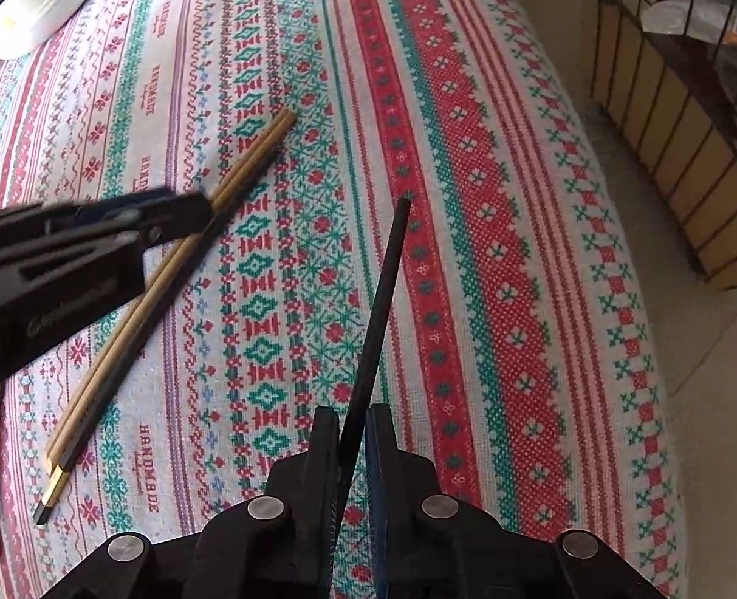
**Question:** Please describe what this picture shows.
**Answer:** A dark gripper holds a thin black stick above a patterned red, green and white cloth, on which a light brown stick and a dark stick lie side by side at the left, next to part of another dark mechanical arm.

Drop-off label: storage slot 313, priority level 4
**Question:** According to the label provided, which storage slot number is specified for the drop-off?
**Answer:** Slot 313

**Question:** How much further from the camera does the black chopstick @ (131,350) appear to be than pixel (511,534) (cm)? Just the number.
**Answer:** 11.8

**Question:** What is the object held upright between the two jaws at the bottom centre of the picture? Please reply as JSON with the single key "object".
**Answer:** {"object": "thin black stick resembling a chopstick"}

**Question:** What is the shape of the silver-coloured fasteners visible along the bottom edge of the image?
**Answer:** Round, like flat discs

